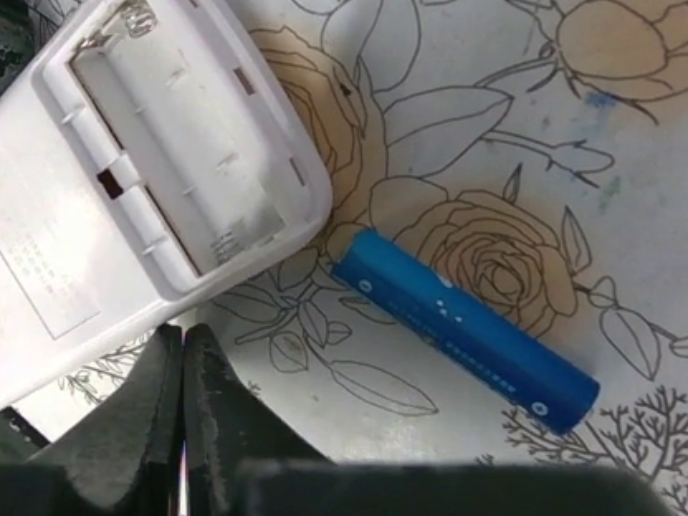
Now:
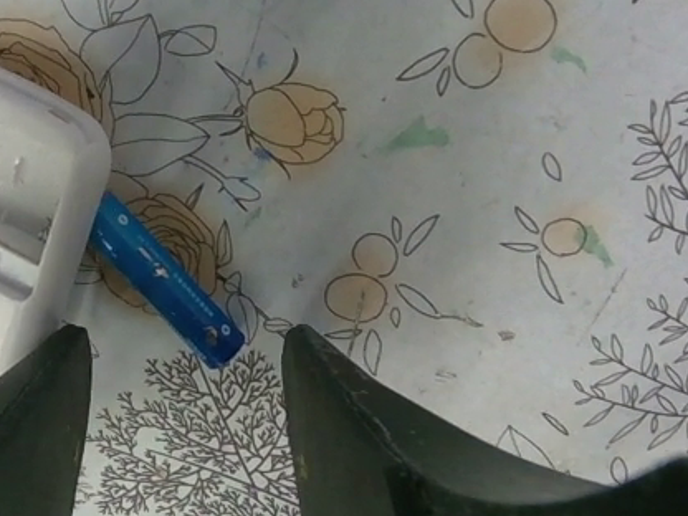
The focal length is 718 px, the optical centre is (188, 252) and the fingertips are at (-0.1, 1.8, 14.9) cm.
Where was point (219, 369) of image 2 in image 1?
[612, 419]
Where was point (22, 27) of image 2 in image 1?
[254, 39]
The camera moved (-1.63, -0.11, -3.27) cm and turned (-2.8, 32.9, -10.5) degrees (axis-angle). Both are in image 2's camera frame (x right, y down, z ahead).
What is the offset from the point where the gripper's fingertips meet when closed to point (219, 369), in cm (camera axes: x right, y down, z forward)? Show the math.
Same point in image 1: (612, 419)
Lens distortion: small
With the camera's turn undone = (612, 419) rotated by (2.8, -32.9, 10.5) degrees = (131, 392)
Disparity in x = 131 - 219 = -88 px
Pixels from centre = 131 - 188 = -57 px
Depth = (focal length · move right - pixels from centre · move ahead) / disparity = (718 · (-1.63) - (-57) · (-3.27)) / (-88) = (-1170.34 - 186.39) / (-88) = -1356.73 / (-88) = 15.4 cm
Right of the camera = (x - centre x) · depth / focal length = (219 - 188) · 15.4 / 718 = 0.7 cm
Down from the camera = (y - centre y) · depth / focal length = (369 - 252) · 15.4 / 718 = 2.5 cm
From the fingertips = (right, down, depth) - fingertips = (0.7, 2.5, 15.4) - (-0.1, 1.8, 14.9) = (0.8, 0.7, 0.5) cm
Between the fingers? yes
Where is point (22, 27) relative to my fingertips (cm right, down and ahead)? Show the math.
Same point in image 1: (254, 39)
Lens distortion: small
With the camera's turn undone = (254, 39) rotated by (2.8, -32.9, 10.5) degrees = (-138, -49)
Disparity in x = -138 - 22 = -160 px
Pixels from centre = -138 - 188 = -326 px
Depth = (focal length · move right - pixels from centre · move ahead) / disparity = (718 · (-1.63) - (-326) · (-3.27)) / (-160) = (-1170.34 - 1066.02) / (-160) = -2236.36 / (-160) = 14.0 cm
Right of the camera = (x - centre x) · depth / focal length = (22 - 188) · 14.0 / 718 = -3.2 cm
Down from the camera = (y - centre y) · depth / focal length = (27 - 252) · 14.0 / 718 = -4.4 cm
From the fingertips = (right, down, depth) - fingertips = (-3.2, -4.4, 14.0) - (-0.1, 1.8, 14.9) = (-3.1, -6.2, -0.9) cm
Between the fingers? no
